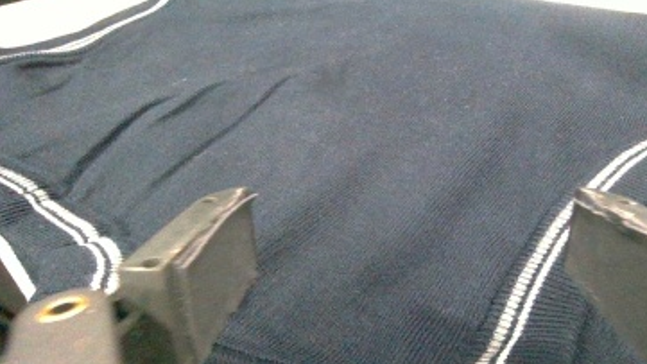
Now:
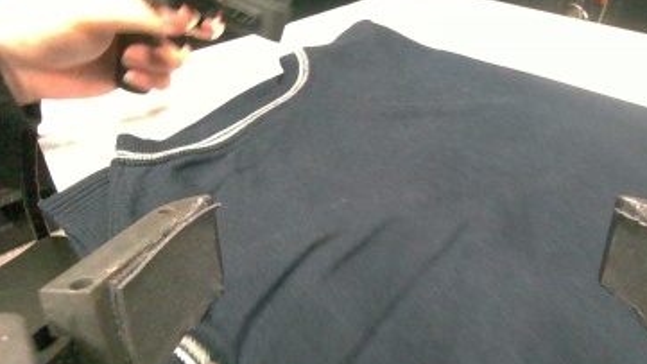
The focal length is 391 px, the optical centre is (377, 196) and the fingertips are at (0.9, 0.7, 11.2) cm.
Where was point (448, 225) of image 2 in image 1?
[269, 83]
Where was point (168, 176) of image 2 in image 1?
[10, 71]
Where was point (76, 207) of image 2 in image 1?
out of view
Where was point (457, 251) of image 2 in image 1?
[273, 99]
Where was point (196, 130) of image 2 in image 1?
[47, 39]
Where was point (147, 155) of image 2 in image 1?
out of view
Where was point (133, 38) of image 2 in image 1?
out of view
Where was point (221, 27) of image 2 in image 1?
out of view
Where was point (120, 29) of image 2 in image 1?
out of view
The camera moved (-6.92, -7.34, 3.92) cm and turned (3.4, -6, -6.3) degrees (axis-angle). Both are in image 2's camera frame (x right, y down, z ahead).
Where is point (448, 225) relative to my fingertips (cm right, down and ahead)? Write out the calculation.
In image 1: (269, 83)
Lens distortion: small
Without the rotation = (269, 83) rotated by (-3.4, 6, 6.3) degrees = (324, 101)
Disparity in x = 324 - 448 = -124 px
Pixels from centre = 324 - 377 = -53 px
Depth = (focal length * move right - pixels from centre * move ahead) / disparity = (391 * (-6.92) - (-53) * 3.92) / (-124) = (-2705.72 - (-207.76)) / (-124) = -2497.96 / (-124) = 20.1 cm
Right of the camera = (x - centre x) * depth / focal length = (448 - 377) * 20.1 / 391 = 3.6 cm
Down from the camera = (y - centre y) * depth / focal length = (225 - 196) * 20.1 / 391 = 1.5 cm
From the fingertips = (right, down, depth) - fingertips = (3.6, 1.5, 20.1) - (0.9, 0.7, 11.2) = (2.7, 0.8, 8.9) cm
Is that point where the fingertips would close? no
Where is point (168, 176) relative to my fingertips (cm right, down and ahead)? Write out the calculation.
In image 1: (10, 71)
Lens distortion: small
Without the rotation = (10, 71) rotated by (-3.4, 6, 6.3) degrees = (99, 72)
Disparity in y = 72 - 176 = -104 px
Pixels from centre = 72 - 196 = -124 px
Depth = (focal length * move down - pixels from centre * move ahead) / disparity = (391 * (-7.34) - (-124) * 3.92) / (-104) = (-2869.94 - (-486.08)) / (-104) = -2383.86 / (-104) = 22.9 cm
Right of the camera = (x - centre x) * depth / focal length = (168 - 377) * 22.9 / 391 = -12.2 cm
Down from the camera = (y - centre y) * depth / focal length = (176 - 196) * 22.9 / 391 = -1.2 cm
From the fingertips = (right, down, depth) - fingertips = (-12.2, -1.2, 22.9) - (0.9, 0.7, 11.2) = (-13.1, -1.9, 11.7) cm
Is that point where the fingertips would close? no
